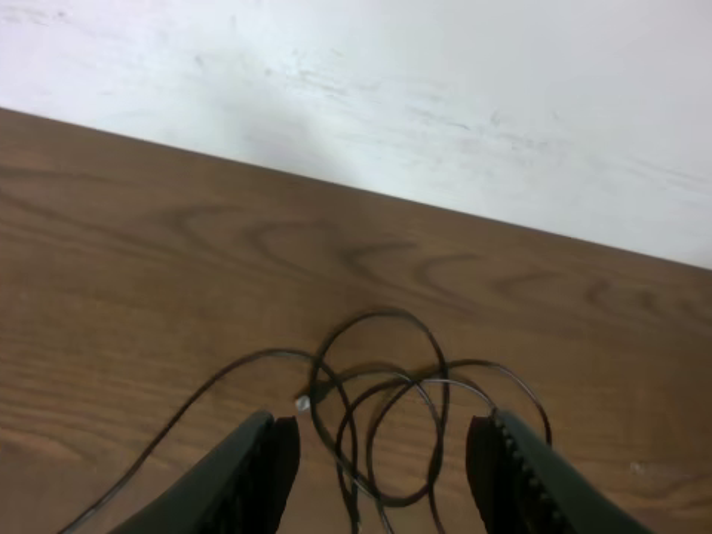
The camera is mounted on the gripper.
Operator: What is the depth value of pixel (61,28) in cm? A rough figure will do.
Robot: Its depth is about 47 cm.
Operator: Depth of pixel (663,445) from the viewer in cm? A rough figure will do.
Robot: Estimated at 54 cm.
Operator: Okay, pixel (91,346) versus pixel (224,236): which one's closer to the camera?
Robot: The closer one is pixel (91,346).
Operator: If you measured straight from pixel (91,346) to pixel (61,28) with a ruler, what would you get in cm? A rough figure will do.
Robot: 30 cm or so.
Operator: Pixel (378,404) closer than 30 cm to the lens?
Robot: No
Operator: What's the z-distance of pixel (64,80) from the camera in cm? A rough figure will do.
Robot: Roughly 52 cm.
